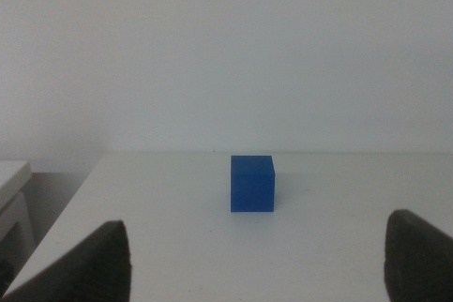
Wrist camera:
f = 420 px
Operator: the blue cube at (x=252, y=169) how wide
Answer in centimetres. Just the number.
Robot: 4.9
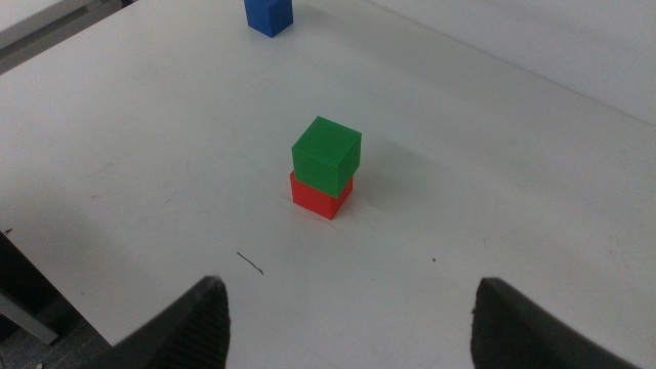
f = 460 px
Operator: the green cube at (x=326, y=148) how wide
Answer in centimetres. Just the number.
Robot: 6.6
